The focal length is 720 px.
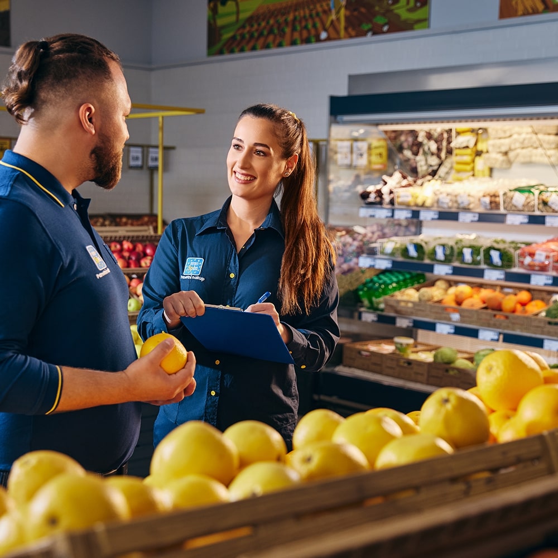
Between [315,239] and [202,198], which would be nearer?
[315,239]

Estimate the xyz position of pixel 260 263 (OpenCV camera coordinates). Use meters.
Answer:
(-0.07, -0.05, 2.51)

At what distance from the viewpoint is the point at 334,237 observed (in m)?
2.86

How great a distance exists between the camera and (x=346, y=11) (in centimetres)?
668

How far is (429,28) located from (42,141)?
16.1 feet

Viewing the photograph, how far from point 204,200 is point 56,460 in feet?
24.3

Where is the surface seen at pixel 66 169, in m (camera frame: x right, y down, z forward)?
(-0.54, -0.28, 1.84)

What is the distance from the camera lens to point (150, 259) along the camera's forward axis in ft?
19.2

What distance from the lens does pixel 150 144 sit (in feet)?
28.9

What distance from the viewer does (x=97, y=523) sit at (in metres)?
0.80

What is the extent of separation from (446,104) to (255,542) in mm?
4232

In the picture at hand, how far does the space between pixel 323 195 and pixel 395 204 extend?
2.11 metres

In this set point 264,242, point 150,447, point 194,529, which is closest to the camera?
point 194,529

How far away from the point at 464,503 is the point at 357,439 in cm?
24

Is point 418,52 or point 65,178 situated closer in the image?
point 65,178

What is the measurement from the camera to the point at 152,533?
0.74 m

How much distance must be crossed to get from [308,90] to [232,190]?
4770 millimetres

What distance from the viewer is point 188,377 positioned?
176cm

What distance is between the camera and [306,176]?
8.87ft

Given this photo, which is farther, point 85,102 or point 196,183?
point 196,183

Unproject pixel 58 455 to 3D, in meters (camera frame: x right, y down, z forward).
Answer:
(-0.30, 0.24, 0.97)

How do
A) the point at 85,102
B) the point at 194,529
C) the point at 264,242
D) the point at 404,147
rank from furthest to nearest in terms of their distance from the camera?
the point at 404,147
the point at 264,242
the point at 85,102
the point at 194,529

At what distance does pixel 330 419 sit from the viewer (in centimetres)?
125
